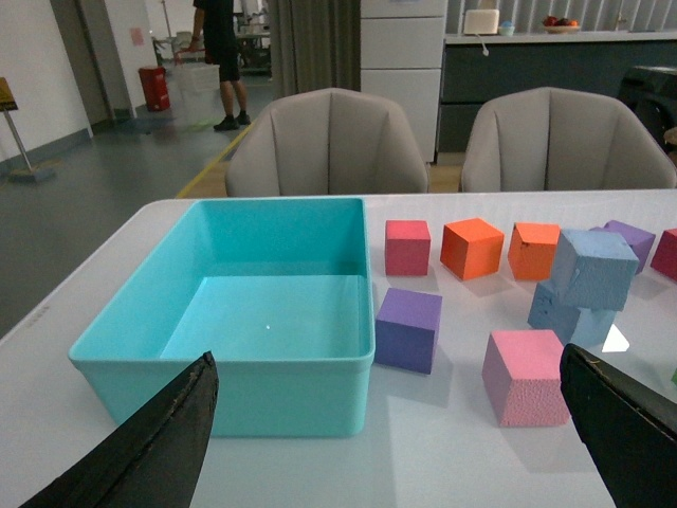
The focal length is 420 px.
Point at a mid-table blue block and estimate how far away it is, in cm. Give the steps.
Position in the image: (407, 320)
Opposite edges: (400, 367), (413, 291)
Size in the image = sqrt((413 - 400)^2 + (367 - 291)^2) = 77 px
Actual size: about 8.0 cm
Depth = focal length * actual size / size in the image = 420 * 8.0 / 77 = 43.6 cm
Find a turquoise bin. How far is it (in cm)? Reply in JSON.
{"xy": [259, 283], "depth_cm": 59.5}
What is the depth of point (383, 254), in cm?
65.8
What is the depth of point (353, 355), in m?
0.463
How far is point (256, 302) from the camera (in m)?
0.556
